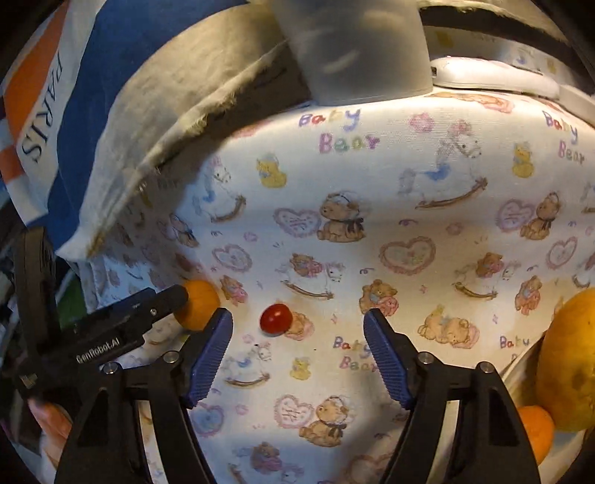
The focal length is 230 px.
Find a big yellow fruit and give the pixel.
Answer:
(573, 361)

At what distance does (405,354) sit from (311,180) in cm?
9.0

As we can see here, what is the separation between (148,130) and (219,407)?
0.645 ft

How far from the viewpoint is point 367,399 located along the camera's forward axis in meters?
0.123

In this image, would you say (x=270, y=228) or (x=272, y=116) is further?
(x=270, y=228)

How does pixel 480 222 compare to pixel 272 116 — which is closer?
pixel 480 222

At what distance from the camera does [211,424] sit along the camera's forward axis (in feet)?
0.436

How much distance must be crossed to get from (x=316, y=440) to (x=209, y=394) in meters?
0.096

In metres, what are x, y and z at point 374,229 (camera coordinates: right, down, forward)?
(0.043, -0.013, 0.124)

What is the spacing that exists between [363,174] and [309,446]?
0.165 m

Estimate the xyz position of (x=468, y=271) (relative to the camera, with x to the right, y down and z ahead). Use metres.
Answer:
(0.113, 0.013, 0.121)

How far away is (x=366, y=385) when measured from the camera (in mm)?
130

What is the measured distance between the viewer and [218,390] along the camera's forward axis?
15.6cm

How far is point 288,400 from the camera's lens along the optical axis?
13.8 cm

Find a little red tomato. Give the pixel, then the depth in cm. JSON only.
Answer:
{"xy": [276, 319], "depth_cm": 17.5}

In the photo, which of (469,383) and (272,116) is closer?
(469,383)

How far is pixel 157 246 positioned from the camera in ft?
0.700

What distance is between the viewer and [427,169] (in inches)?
3.46

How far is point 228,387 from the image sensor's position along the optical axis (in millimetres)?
156
